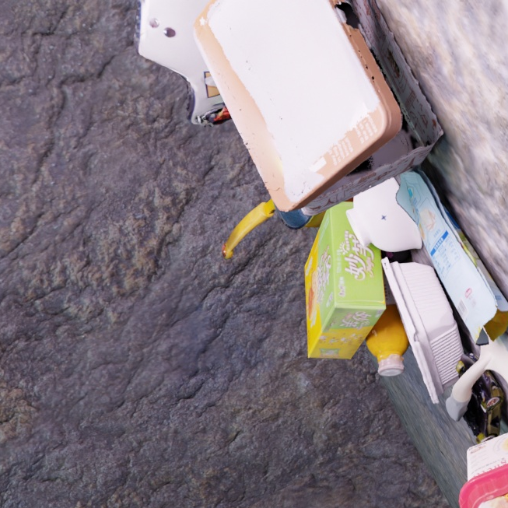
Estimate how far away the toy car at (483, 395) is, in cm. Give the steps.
Edges: (466, 354), (479, 442)
True size: about 11.0 cm
Apparent size = sqrt((479 - 466)^2 + (442 - 354)^2) = 89 px
Focal length: about 710 px
Depth = focal length * true size / apparent size = 710 * 11.0 / 89 = 87.8 cm
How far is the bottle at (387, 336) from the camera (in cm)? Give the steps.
Edges: (380, 316), (400, 374)
True size: about 8.9 cm
Apparent size = sqrt((400 - 380)^2 + (374 - 316)^2) = 61 px
Depth = focal length * true size / apparent size = 710 * 8.9 / 61 = 103.6 cm
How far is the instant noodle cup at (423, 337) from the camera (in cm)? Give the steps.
Edges: (386, 258), (438, 402)
True size: about 19.2 cm
Apparent size = sqrt((438 - 386)^2 + (402 - 258)^2) = 153 px
Depth = focal length * true size / apparent size = 710 * 19.2 / 153 = 89.1 cm
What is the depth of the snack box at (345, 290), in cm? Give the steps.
Edges: (342, 202), (347, 359)
True size: about 22.2 cm
Apparent size = sqrt((347 - 342)^2 + (359 - 202)^2) = 157 px
Depth = focal length * true size / apparent size = 710 * 22.2 / 157 = 100.4 cm
